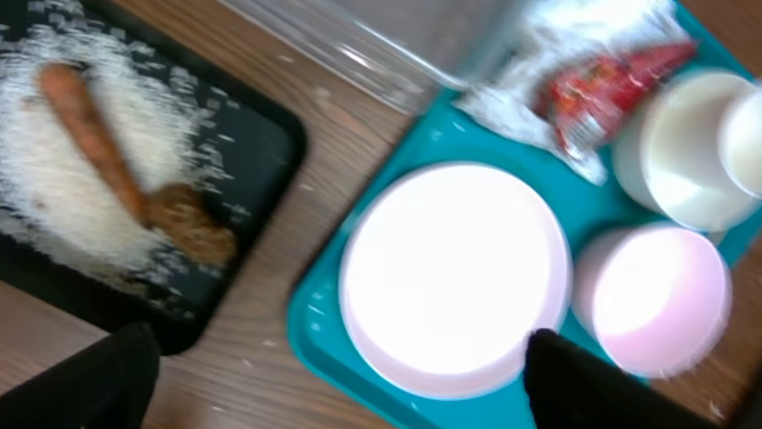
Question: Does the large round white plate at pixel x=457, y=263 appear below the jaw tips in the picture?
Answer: No.

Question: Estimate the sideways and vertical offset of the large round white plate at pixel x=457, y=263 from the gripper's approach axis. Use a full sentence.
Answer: It's 0.094 m to the right and 0.134 m down in the gripper's frame.

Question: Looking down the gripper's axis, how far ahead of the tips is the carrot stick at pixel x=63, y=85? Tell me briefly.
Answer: Still 0.205 m.

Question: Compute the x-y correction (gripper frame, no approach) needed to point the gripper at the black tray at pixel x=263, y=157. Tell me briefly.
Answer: It's 0.059 m to the left and 0.046 m down.

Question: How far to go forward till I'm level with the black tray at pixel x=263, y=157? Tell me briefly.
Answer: About 0.231 m, forward only.

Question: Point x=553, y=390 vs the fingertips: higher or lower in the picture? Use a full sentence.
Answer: In the picture, point x=553, y=390 appears lower than the fingertips.

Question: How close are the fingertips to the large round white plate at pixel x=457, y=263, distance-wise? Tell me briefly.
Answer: roughly 0.274 m

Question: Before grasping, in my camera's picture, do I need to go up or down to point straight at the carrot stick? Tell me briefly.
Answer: Up, toward the carrot stick.

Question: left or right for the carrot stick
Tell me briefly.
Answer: It's left for the carrot stick.

